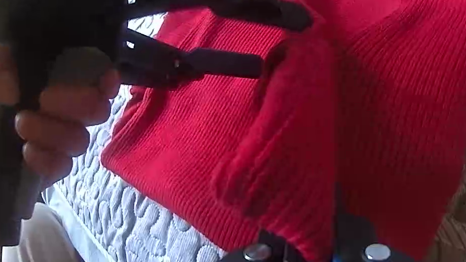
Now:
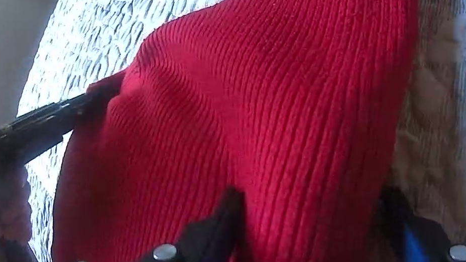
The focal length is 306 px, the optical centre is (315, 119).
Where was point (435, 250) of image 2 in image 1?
on the gripper
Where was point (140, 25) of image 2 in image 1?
out of view
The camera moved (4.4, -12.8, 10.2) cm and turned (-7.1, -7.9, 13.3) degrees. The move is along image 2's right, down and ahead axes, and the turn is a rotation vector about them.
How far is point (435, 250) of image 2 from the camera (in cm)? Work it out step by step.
Same point in image 1: it moves with the camera, so can't triangulate
Depth ≈ 7.8 cm
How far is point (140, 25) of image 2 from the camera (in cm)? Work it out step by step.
Same point in image 1: out of view, so can't triangulate
Depth ≈ 25.8 cm
